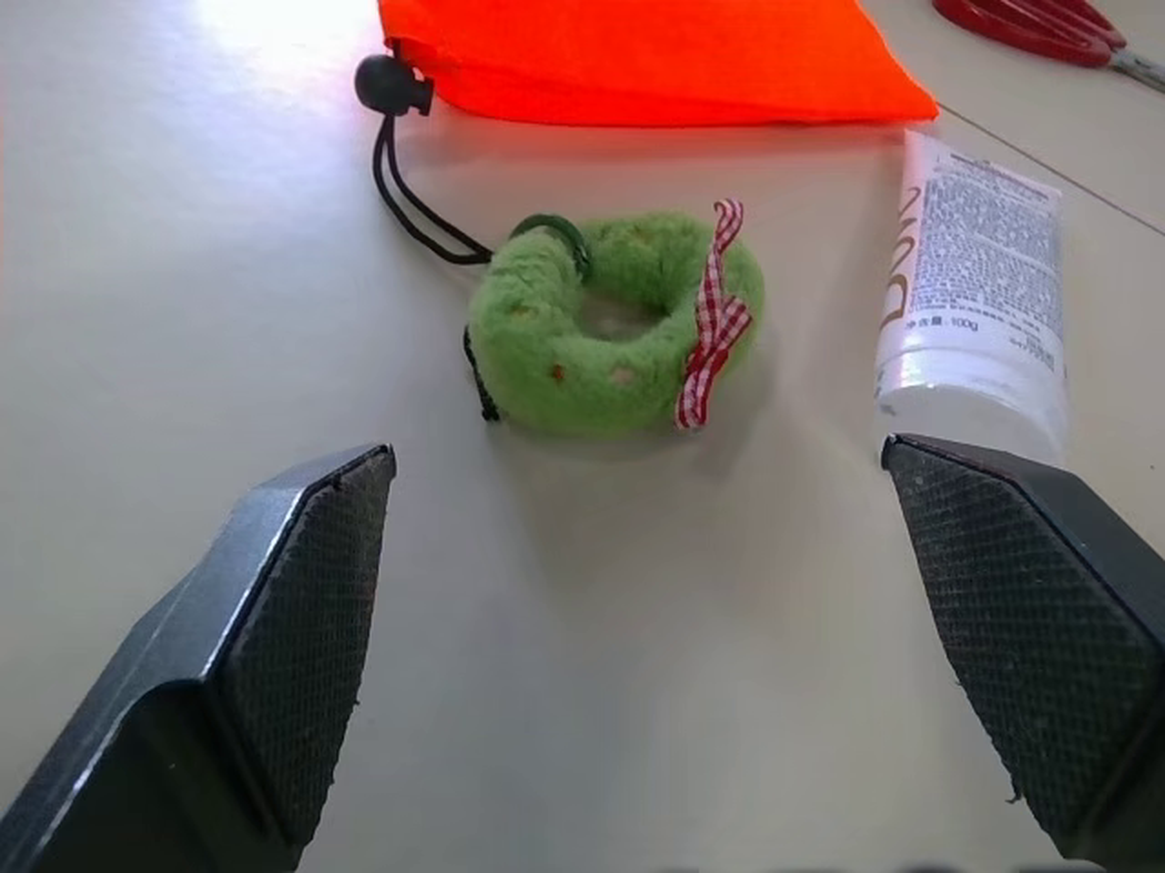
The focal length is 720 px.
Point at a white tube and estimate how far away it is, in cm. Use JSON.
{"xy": [965, 288], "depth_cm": 17.2}
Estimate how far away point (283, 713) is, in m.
0.064
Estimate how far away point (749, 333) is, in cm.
16.0
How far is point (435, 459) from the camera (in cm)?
14.6
